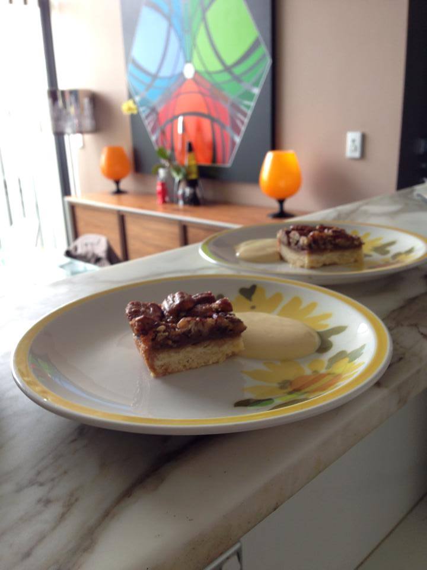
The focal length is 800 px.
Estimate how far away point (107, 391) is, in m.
1.831
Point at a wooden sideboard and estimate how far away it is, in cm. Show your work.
Location: (154, 221)
Edge pixels: (70, 221), (302, 212)
Apparent size = sqrt((302 - 70)**2 + (221 - 212)**2) = 232 px
Physical size ~ 113.8 cm
Depth = focal length * physical size / apparent size = 800 * 113.8 / 232 = 392.4 cm
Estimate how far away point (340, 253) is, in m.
2.177
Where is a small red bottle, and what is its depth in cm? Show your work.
Location: (161, 186)
Edge pixels: (161, 203), (162, 168)
Apparent size = sqrt((162 - 161)**2 + (203 - 168)**2) = 35 px
Physical size ~ 17.6 cm
Depth = focal length * physical size / apparent size = 800 * 17.6 / 35 = 402.3 cm
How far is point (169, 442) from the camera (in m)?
1.787
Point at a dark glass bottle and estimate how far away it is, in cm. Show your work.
Location: (191, 180)
Edge pixels: (190, 142), (190, 205)
Apparent size = 205 - 142 = 63 px
Physical size ~ 31.2 cm
Depth = focal length * physical size / apparent size = 800 * 31.2 / 63 = 396.2 cm
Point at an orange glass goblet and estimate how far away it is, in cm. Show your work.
Location: (280, 178)
Edge pixels: (280, 150), (280, 217)
Apparent size = 217 - 150 = 67 px
Physical size ~ 29.1 cm
Depth = focal length * physical size / apparent size = 800 * 29.1 / 67 = 347.5 cm
